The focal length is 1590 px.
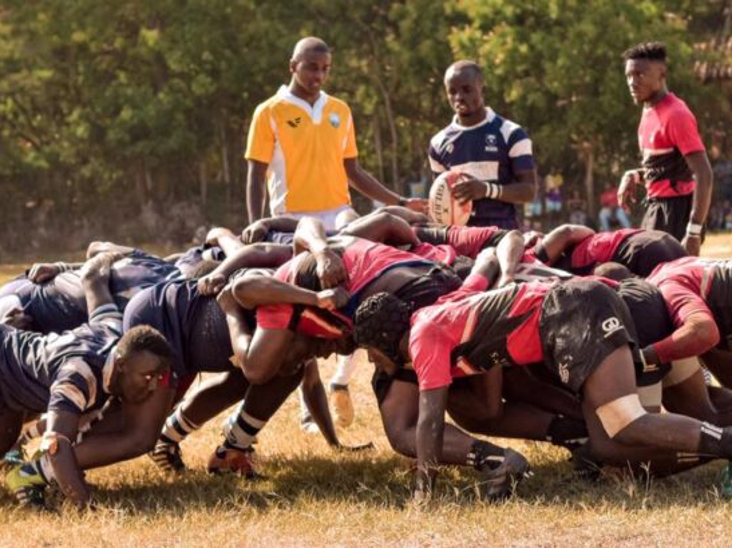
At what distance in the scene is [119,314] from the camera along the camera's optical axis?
28.0ft

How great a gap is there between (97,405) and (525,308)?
2.25 m

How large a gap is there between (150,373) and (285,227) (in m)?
2.18

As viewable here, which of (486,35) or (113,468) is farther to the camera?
(486,35)

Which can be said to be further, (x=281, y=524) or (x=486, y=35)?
(x=486, y=35)

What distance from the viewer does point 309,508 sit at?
7487 millimetres

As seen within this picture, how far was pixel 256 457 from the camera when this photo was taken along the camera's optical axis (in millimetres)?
9365

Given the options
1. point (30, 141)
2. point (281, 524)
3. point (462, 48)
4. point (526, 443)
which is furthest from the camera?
point (30, 141)

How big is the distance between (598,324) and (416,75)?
118 ft

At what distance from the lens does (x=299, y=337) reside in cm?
808

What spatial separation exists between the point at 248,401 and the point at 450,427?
1502mm

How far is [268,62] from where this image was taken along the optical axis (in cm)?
4418

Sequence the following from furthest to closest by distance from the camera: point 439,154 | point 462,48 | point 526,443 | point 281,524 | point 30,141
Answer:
point 30,141 → point 462,48 → point 439,154 → point 526,443 → point 281,524

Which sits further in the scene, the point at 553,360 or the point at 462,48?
the point at 462,48

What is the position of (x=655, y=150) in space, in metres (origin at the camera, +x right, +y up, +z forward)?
(1.95, 0.84, 10.73)

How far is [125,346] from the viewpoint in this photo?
7699mm

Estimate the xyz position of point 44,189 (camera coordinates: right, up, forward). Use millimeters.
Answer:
(-9865, 2610, 48775)

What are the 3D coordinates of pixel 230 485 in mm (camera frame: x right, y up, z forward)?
(-720, -1130, 8466)

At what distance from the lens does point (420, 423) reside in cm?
736

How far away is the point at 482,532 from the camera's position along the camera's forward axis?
21.8ft

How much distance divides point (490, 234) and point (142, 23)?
129ft

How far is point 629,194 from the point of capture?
11.2m

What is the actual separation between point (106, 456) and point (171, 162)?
132ft
